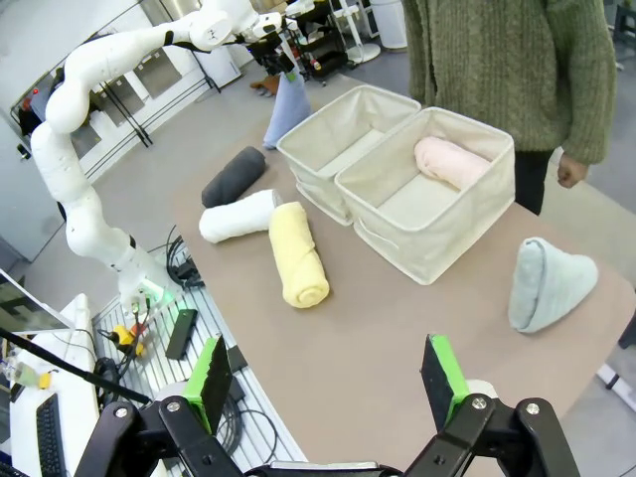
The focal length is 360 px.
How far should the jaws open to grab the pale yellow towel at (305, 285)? 7.6cm
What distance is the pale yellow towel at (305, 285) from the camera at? 62.7cm
